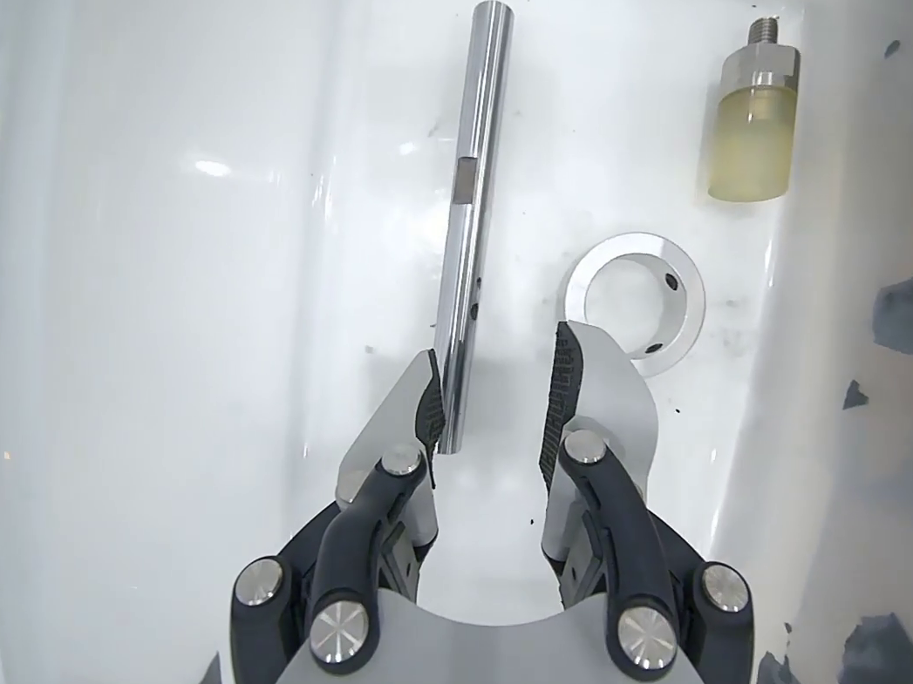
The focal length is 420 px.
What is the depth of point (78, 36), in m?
0.136
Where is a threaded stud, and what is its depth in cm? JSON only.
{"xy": [752, 129], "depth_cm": 13.6}
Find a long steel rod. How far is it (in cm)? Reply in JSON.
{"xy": [473, 188], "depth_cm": 14.3}
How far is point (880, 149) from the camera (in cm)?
12.0
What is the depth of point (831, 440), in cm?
13.1
